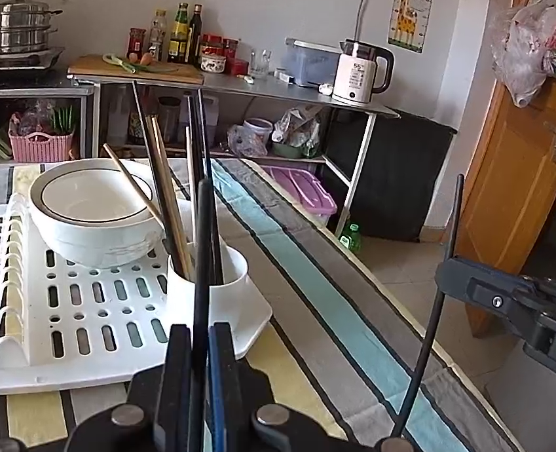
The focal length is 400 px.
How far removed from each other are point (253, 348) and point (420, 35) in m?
2.003

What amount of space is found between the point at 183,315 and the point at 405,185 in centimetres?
186.8

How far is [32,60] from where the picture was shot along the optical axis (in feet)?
3.241

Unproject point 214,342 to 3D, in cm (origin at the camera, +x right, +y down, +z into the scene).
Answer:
(-1.7, 3.2, 10.6)

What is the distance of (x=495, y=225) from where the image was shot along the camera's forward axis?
66.73 inches

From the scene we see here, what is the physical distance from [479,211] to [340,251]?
66.19 inches

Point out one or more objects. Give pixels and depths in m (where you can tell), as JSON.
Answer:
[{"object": "white drying rack", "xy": [46, 304], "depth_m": 0.321}, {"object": "white bowl", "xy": [98, 212]}]

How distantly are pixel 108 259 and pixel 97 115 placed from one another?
0.982 m

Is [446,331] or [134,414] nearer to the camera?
[134,414]

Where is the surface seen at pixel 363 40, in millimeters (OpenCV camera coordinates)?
(444, -873, 1767)

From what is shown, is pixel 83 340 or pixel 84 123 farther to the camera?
pixel 84 123

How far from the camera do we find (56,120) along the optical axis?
114.0 centimetres

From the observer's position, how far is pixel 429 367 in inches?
15.10

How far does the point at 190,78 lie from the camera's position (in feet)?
3.926

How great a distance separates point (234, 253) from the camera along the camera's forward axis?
1.165ft

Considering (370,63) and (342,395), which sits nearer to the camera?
(342,395)

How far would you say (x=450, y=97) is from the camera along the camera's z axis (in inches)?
77.60

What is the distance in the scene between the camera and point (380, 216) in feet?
6.774
